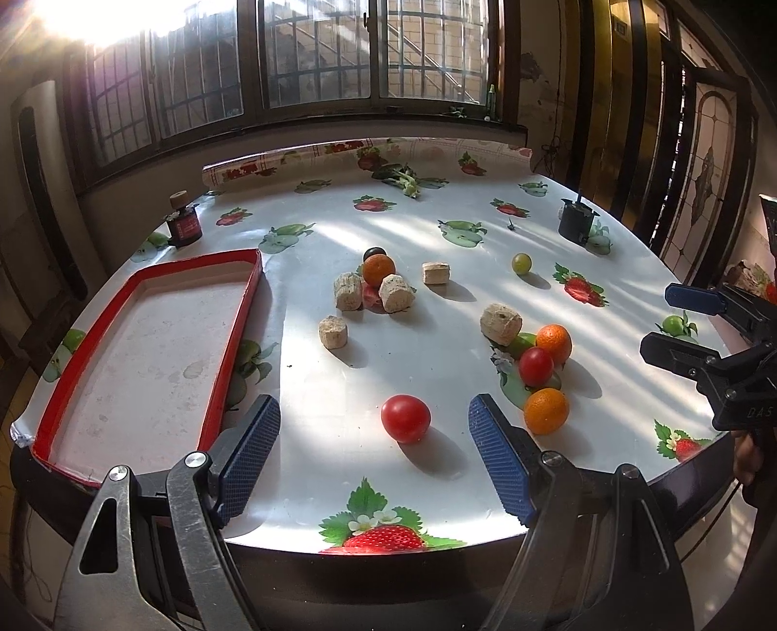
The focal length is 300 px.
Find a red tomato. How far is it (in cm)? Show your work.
Location: (406, 417)
Edges: (381, 419), (430, 419)
Size in the image = 430 - 381 = 49 px
Physical size ≈ 3.2 cm
Depth = focal length × physical size / size in the image = 300 × 3.2 / 49 = 19.6 cm
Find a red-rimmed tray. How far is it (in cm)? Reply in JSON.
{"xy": [139, 395], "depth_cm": 20.6}
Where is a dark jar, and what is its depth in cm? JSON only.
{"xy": [184, 226], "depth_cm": 42.2}
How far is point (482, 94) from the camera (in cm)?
120.4
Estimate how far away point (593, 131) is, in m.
0.94
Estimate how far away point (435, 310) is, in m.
0.29
